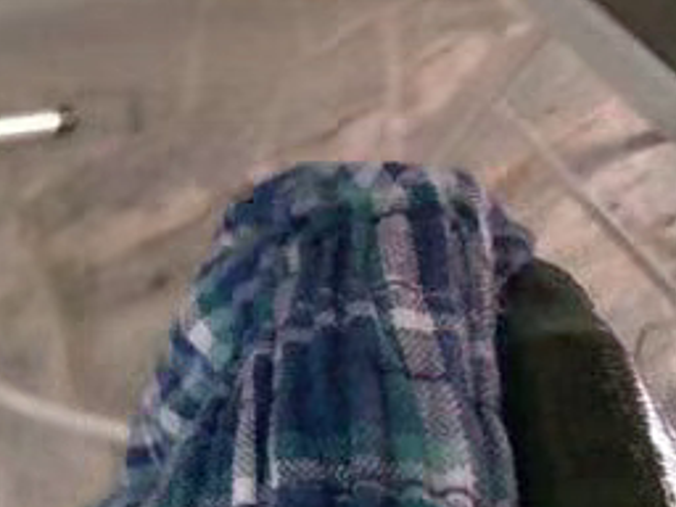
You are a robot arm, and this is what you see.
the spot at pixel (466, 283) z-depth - 3.0 inches
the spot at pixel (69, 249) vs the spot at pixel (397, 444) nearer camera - the spot at pixel (397, 444)
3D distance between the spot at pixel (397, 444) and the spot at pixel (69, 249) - 41.7 inches
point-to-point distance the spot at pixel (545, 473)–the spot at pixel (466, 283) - 0.7 inches
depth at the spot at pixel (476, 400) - 2.7 inches
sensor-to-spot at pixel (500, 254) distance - 3.3 inches
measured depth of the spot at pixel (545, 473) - 2.6 inches
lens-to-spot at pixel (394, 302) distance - 2.9 inches
